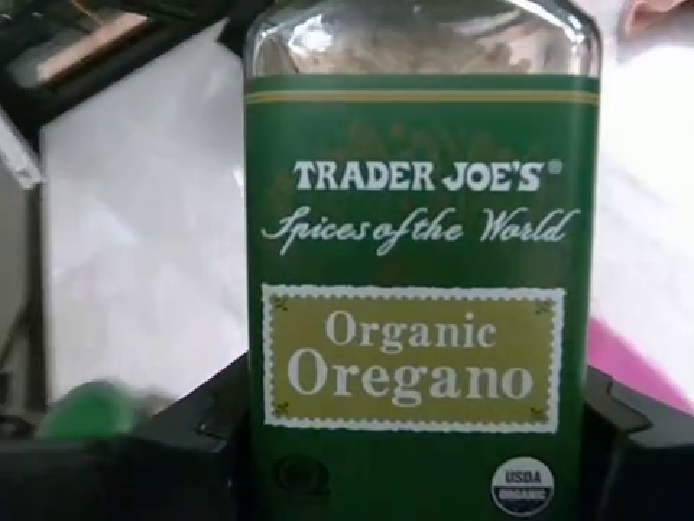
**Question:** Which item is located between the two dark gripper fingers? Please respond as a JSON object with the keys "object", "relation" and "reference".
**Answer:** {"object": "spice jar", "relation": "between", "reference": "dark gripper fingers"}

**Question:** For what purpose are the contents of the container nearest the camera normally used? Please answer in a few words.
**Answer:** Seasoning food

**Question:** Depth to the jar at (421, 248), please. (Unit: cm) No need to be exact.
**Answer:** roughly 6 cm

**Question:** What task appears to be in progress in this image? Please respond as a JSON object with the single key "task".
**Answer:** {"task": "holding a spice jar in the gripper"}

